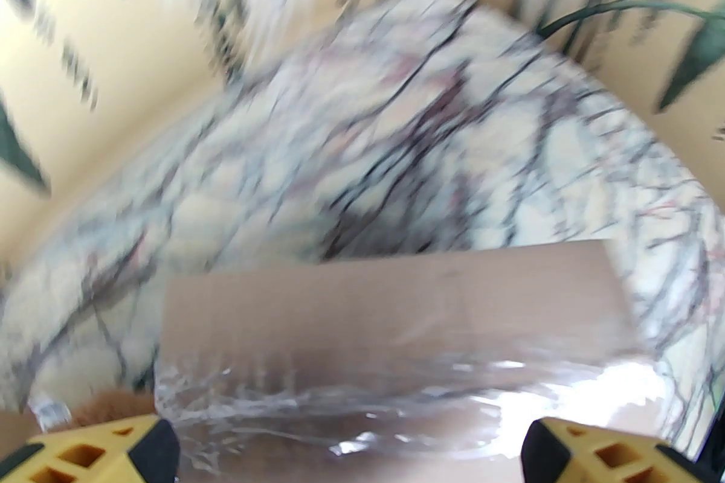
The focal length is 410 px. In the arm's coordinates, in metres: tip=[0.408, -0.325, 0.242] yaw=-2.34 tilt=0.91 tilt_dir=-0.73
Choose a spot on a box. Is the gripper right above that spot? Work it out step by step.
Box: at (350, 409)
Where the gripper would land: (337, 429)
Error right in the image ≈ 0.004 m
Error up in the image ≈ 0.008 m
Image right, in the arm's axes = (cos(yaw), sin(yaw)) = (cos(-2.34), sin(-2.34)) = (-0.696, -0.718)
Image up, in the arm's axes = (-sin(yaw), cos(yaw)) = (0.718, -0.696)
Move = error right · image right + error up · image up = 0.004 · (-0.696, -0.718) + 0.008 · (0.718, -0.696) = (0.003, -0.008) m
Goal = tip + move = (0.408, -0.325) + (0.003, -0.008) = (0.411, -0.333) m
Length of the move = √(0.003² + (-0.008)²) = 0.009 m
Lined up (within 0.02 m)? 0.009 < 0.02, so yes
